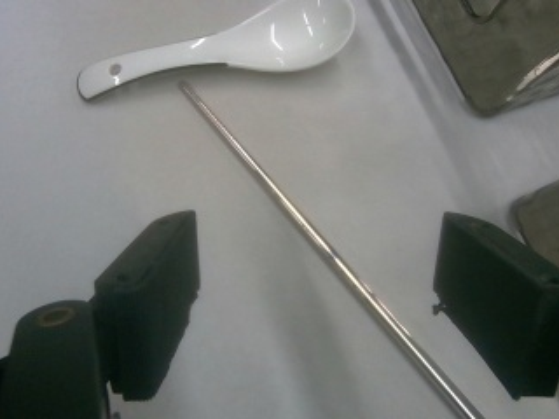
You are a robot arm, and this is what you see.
Next: the surface at (x=238, y=281) or the surface at (x=119, y=274), which is closer to the camera? Reply in plain English. Answer: Out of the surface at (x=238, y=281) and the surface at (x=119, y=274), closest to the camera is the surface at (x=119, y=274).
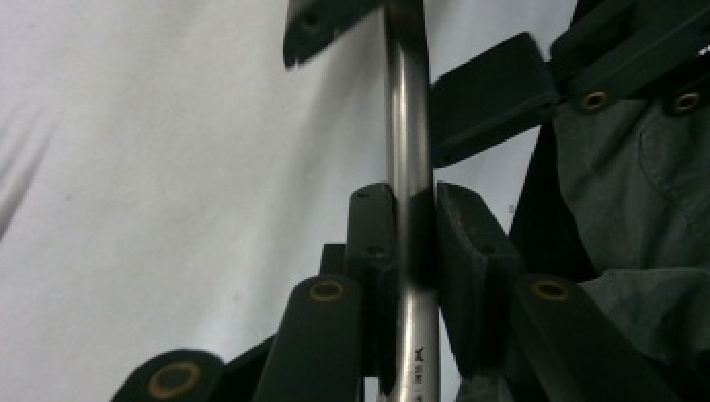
Next: the surface at (x=159, y=320) or the surface at (x=610, y=400), which is closer to the camera? Reply in plain English. Answer: Out of the surface at (x=159, y=320) and the surface at (x=610, y=400), closest to the camera is the surface at (x=610, y=400).
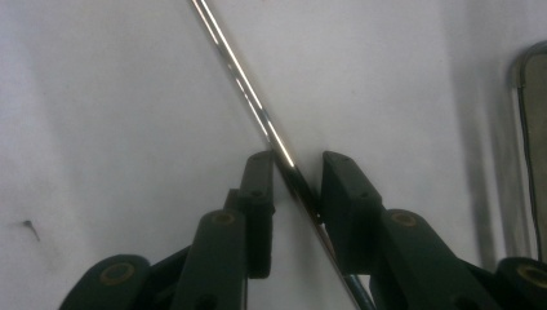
Next: the surface at (x=219, y=235) or the surface at (x=361, y=48), which is closer to the camera? Reply in plain English. Answer: Out of the surface at (x=219, y=235) and the surface at (x=361, y=48), closest to the camera is the surface at (x=219, y=235).
